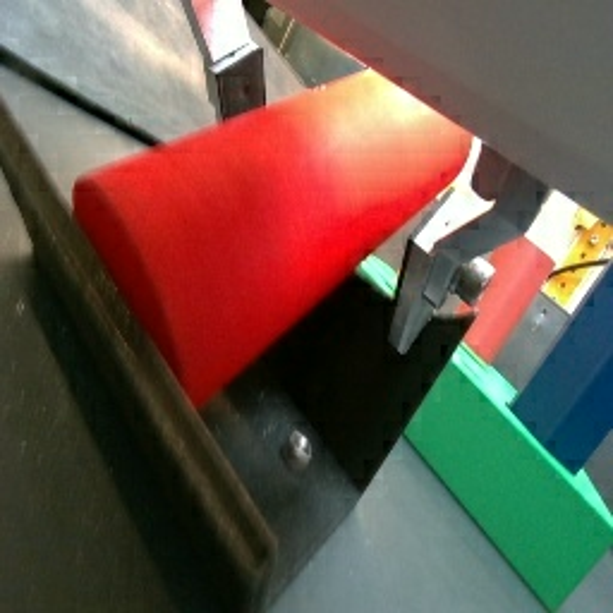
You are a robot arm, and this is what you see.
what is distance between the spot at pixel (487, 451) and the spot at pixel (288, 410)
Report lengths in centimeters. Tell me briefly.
About 13.9 cm apart.
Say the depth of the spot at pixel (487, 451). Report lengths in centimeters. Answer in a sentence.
I'd estimate 22.1 cm.
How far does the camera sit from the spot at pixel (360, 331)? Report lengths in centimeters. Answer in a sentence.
It's 14.8 cm away.
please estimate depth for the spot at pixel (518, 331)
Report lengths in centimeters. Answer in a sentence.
The spot at pixel (518, 331) sits about 50.2 cm away.
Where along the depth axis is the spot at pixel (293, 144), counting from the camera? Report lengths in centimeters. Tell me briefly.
About 10.9 cm from the camera.
